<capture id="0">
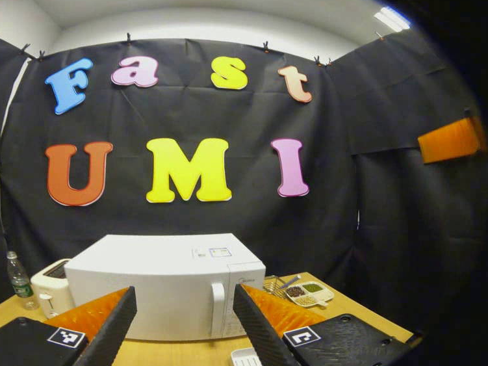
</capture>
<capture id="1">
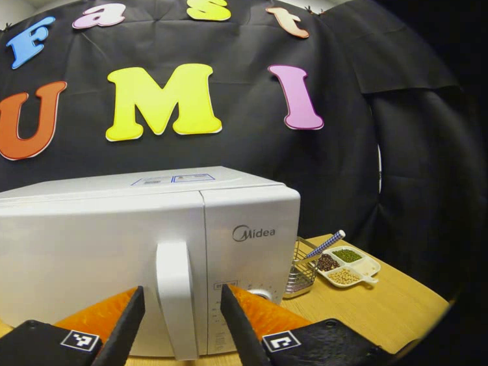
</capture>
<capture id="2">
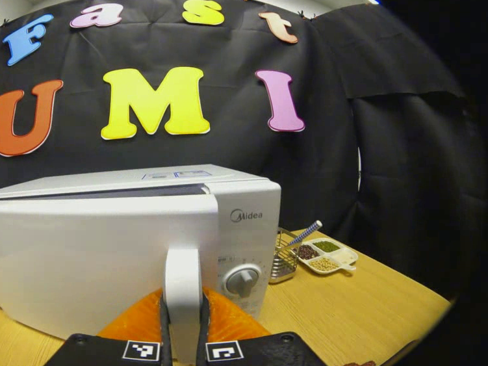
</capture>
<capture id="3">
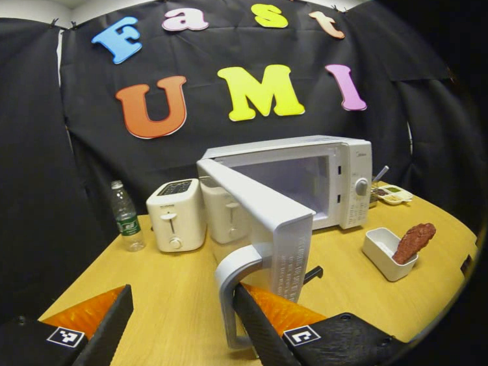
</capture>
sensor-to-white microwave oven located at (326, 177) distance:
48 cm.
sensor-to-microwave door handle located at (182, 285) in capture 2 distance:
10 cm.
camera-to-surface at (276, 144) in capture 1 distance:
66 cm.
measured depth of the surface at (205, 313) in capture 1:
14 cm.
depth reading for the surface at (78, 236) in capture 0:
59 cm.
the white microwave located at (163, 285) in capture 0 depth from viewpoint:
30 cm.
